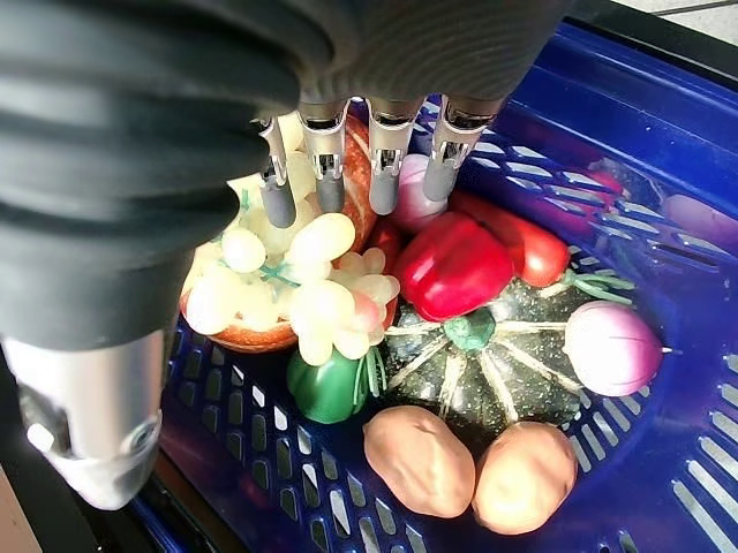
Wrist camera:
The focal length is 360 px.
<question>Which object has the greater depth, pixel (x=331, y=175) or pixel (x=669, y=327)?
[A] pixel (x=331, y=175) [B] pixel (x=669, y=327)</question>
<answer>[B] pixel (x=669, y=327)</answer>
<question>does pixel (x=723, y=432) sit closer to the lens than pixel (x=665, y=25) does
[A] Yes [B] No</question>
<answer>[B] No</answer>
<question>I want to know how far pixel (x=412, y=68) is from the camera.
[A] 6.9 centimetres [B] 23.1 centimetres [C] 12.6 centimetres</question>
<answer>[A] 6.9 centimetres</answer>
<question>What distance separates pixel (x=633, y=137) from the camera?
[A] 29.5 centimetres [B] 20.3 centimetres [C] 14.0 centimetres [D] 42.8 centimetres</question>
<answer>[C] 14.0 centimetres</answer>
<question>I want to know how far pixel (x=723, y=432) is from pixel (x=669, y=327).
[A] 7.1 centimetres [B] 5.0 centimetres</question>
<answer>[A] 7.1 centimetres</answer>
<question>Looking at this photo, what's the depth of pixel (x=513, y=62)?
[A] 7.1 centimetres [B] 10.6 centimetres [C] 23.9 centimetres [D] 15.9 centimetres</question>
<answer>[A] 7.1 centimetres</answer>
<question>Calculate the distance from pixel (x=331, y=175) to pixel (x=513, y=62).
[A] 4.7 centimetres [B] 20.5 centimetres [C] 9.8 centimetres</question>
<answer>[C] 9.8 centimetres</answer>
